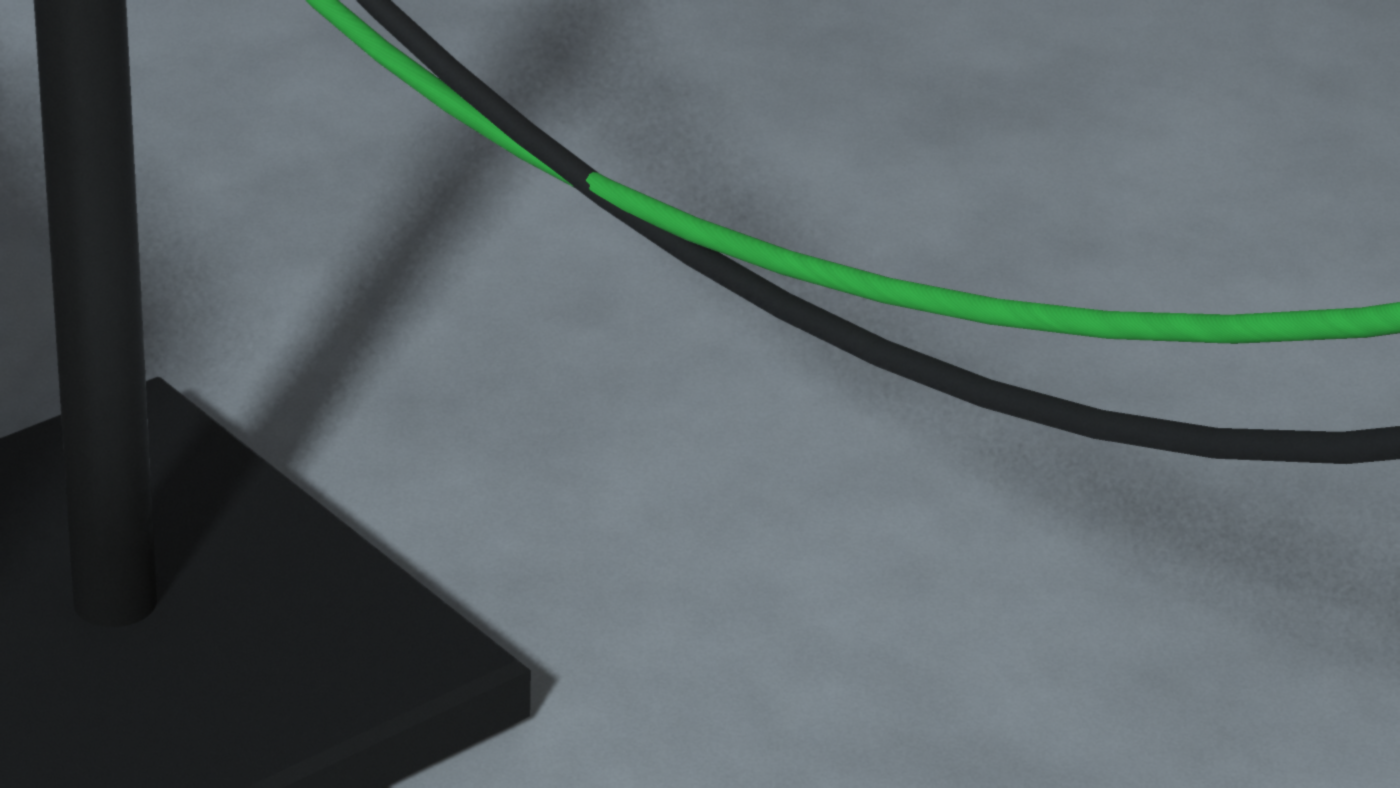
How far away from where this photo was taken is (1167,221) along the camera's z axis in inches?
34.74

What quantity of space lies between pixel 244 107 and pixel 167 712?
25.2 cm

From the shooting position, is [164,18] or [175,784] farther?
[164,18]

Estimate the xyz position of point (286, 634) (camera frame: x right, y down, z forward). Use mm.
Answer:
(-78, 45, 714)

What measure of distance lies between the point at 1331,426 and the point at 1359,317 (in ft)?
1.268

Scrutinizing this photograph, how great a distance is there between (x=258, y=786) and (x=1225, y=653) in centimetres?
19.5

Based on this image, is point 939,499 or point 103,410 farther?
point 939,499

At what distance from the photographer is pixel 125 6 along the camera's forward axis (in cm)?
64.9

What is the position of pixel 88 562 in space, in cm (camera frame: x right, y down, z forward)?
(-11.4, 3.1, 70.6)

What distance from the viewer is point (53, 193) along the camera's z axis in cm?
66.4

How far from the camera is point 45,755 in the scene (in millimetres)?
681

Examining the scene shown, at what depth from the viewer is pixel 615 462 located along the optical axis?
792 mm

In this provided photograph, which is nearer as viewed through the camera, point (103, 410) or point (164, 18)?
point (103, 410)

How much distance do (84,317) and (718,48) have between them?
30.1 centimetres

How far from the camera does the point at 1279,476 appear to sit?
0.797 meters

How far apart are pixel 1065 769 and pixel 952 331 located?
0.500 feet

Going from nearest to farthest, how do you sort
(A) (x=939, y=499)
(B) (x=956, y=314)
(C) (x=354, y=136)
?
(B) (x=956, y=314) < (A) (x=939, y=499) < (C) (x=354, y=136)

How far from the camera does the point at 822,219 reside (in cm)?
87.7

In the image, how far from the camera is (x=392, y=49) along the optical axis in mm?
576

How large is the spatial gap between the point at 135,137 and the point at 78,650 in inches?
8.62

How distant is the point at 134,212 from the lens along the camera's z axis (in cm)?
67.0

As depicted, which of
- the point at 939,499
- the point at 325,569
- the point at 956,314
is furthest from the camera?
the point at 939,499

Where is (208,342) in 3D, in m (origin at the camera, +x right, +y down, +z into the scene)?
(-0.107, -0.011, 0.824)
